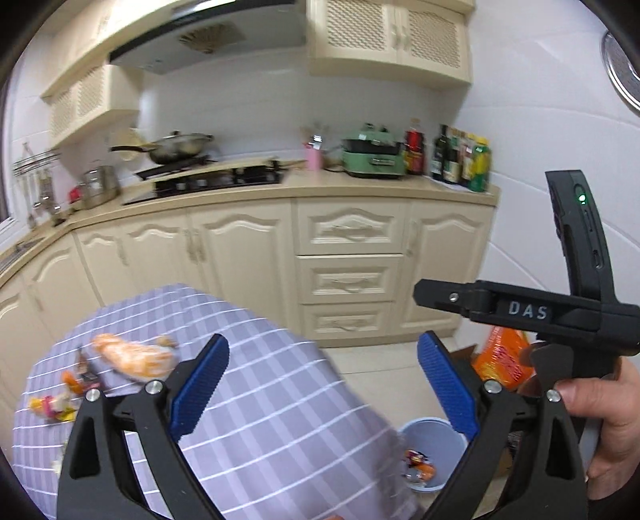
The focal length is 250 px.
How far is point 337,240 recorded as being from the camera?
0.883 metres

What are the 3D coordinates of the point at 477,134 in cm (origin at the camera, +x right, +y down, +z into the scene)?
(70.7, -60.5, 83.5)

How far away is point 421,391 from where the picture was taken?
0.941m

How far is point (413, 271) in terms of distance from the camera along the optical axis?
962 mm

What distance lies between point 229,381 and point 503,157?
1.103 m

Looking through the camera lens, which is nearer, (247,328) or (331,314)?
(247,328)

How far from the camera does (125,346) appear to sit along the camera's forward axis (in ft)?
0.744

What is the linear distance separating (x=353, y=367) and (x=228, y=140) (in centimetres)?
136.0

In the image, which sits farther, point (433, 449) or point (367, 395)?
point (367, 395)

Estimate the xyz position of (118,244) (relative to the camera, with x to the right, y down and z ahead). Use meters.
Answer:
(-0.932, -0.105, 0.841)

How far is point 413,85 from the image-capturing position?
1.034m

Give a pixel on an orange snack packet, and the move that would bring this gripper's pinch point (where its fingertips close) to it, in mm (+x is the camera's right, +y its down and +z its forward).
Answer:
(134, 357), offset (-224, 73, 87)

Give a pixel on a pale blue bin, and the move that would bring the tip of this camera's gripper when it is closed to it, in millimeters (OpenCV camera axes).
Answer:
[434, 460], offset (390, 633, 456)

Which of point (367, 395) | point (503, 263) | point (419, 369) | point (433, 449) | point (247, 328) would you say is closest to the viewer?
point (247, 328)

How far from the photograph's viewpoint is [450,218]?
0.847 meters

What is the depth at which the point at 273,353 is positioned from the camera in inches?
11.38

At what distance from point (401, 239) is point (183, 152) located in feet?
3.381

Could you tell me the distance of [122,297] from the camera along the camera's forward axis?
98.7cm

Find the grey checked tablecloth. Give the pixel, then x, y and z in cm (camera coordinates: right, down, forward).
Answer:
(280, 408), at (-4.3, 14.6, 22.2)

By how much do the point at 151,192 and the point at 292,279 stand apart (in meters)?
0.849
